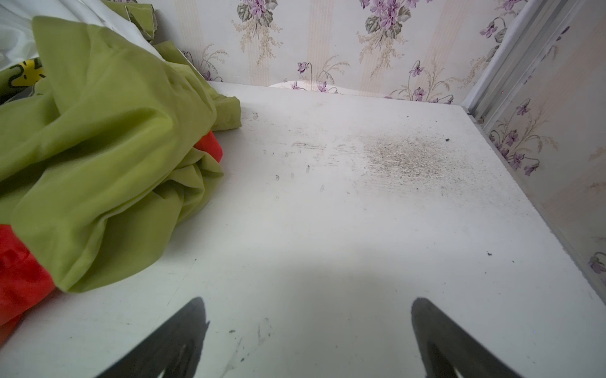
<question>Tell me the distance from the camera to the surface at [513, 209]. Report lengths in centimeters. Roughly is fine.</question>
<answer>24</answer>
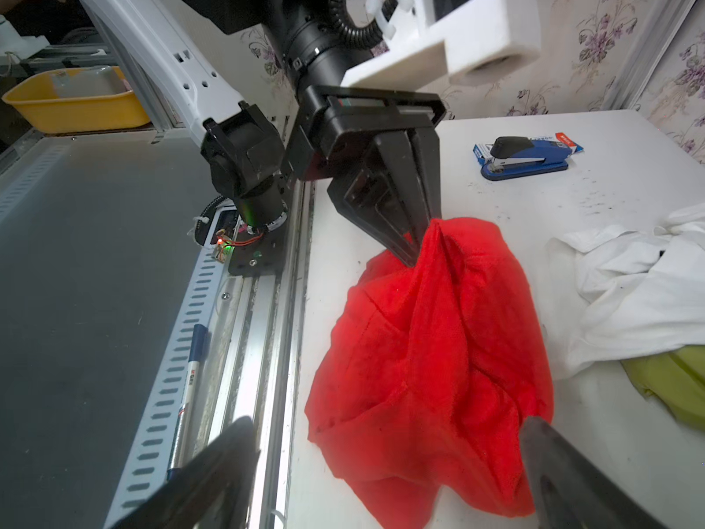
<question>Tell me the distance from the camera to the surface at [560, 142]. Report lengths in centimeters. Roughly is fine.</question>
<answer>48</answer>
